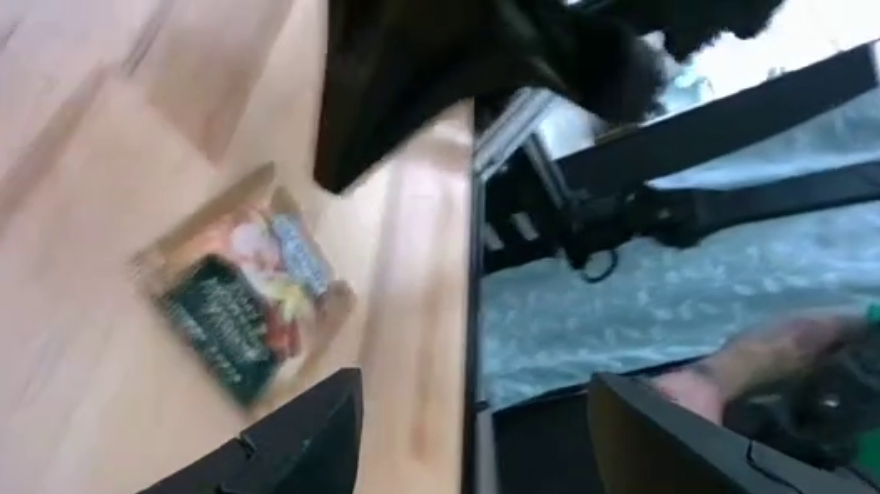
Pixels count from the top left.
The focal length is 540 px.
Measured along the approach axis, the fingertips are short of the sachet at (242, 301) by 2.5 inches.
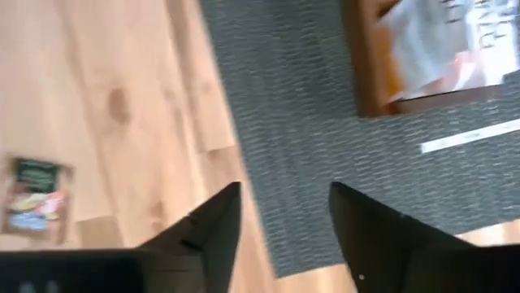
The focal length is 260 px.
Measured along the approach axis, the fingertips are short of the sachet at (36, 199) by 4.6 inches.
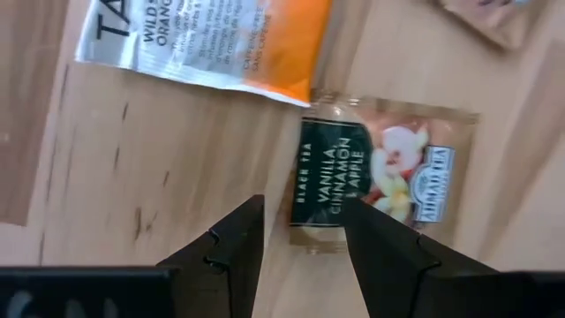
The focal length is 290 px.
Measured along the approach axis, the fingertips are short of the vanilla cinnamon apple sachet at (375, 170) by 0.5 inches.
